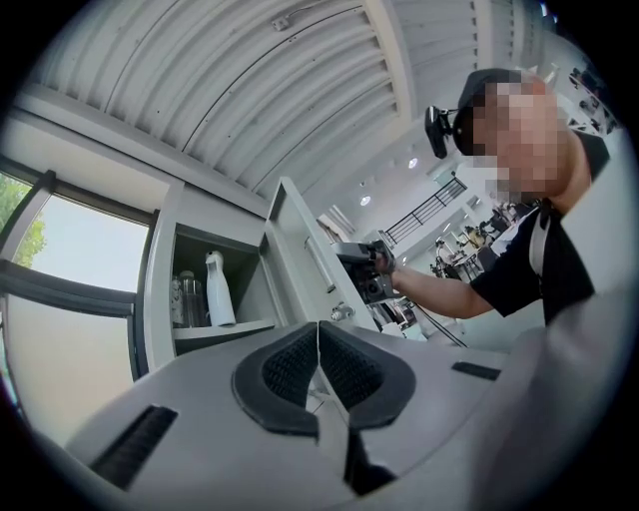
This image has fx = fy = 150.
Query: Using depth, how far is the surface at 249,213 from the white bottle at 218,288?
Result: 1.27 m.
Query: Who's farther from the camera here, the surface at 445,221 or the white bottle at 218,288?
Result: The surface at 445,221.
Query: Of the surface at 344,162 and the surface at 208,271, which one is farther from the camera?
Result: The surface at 344,162.
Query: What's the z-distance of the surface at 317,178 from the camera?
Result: 1.64 m.
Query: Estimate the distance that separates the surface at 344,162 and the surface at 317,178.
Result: 0.36 m.
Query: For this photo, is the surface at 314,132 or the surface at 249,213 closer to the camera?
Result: The surface at 314,132.
